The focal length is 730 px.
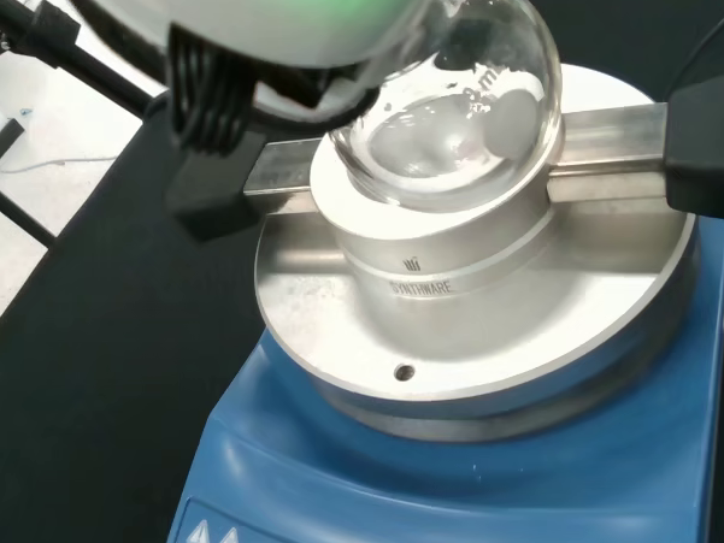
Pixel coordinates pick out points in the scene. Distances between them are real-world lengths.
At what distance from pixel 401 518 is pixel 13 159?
2.157 metres

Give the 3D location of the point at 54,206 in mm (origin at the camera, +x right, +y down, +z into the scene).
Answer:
(-768, -163, 1852)

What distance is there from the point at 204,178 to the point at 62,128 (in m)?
2.053

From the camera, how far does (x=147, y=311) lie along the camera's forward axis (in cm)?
40.1

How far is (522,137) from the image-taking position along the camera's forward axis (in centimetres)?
19.2

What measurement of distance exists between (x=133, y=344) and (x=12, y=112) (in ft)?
7.171

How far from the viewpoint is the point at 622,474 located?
0.198m

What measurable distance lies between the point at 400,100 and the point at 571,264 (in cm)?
6.7

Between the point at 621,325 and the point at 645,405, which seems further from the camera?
the point at 645,405

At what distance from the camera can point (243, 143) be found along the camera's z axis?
0.260 metres

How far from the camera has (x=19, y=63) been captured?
2505 millimetres

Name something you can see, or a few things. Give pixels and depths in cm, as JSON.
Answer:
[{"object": "metal block", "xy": [463, 258], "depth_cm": 20.4}]

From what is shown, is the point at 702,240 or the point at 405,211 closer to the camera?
the point at 405,211

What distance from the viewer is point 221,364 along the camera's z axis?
1.174 feet

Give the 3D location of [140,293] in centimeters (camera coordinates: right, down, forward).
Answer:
(-12.5, 1.2, 41.4)

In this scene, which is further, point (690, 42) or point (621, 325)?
point (690, 42)

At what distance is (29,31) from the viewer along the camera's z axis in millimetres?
499

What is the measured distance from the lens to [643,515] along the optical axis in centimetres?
18.8
